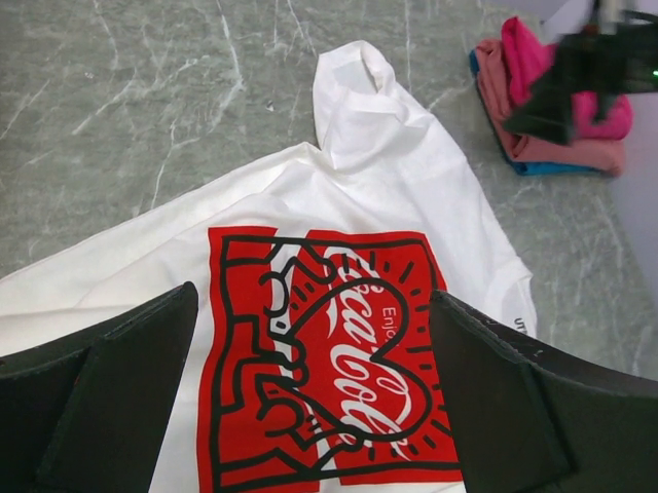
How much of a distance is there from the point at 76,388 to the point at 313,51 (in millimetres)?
510

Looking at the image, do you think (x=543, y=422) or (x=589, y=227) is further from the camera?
(x=589, y=227)

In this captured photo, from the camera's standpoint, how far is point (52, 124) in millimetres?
350

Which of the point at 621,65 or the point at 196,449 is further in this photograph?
the point at 621,65

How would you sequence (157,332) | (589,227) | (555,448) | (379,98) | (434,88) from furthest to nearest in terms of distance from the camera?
(589,227) > (434,88) > (379,98) > (157,332) > (555,448)

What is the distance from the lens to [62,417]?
75 millimetres

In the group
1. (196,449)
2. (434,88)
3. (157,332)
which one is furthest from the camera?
(434,88)

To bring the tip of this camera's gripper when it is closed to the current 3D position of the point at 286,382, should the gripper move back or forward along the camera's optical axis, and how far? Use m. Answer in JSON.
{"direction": "forward", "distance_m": 0.206}

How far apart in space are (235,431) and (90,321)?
0.473ft

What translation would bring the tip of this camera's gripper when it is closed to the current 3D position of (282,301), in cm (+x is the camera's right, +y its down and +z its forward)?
(-3.7, 3.1, 23.0)

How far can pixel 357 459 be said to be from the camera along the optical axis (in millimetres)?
356

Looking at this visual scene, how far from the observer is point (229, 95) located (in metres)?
0.434

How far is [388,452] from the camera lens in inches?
14.32

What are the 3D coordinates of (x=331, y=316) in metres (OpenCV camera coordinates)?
(0.004, 0.067, 0.396)

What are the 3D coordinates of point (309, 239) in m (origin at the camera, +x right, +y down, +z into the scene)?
(-0.018, -0.010, 0.412)

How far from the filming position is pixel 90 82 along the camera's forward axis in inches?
14.79

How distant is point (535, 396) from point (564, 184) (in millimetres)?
680

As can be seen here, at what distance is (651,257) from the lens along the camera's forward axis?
66.2 centimetres

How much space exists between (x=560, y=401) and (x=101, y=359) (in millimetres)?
90

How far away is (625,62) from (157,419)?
42.5 centimetres

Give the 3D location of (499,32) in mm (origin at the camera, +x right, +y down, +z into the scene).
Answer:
(306, -387, 709)

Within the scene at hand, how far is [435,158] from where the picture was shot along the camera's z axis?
0.536m

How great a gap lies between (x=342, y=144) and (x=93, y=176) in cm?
26.3

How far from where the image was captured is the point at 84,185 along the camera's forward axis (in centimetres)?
34.5

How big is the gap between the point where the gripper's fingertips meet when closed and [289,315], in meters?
0.234

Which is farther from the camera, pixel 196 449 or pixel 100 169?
pixel 100 169

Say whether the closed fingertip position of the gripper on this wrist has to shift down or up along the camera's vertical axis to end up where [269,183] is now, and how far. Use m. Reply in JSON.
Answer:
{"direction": "up", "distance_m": 0.086}
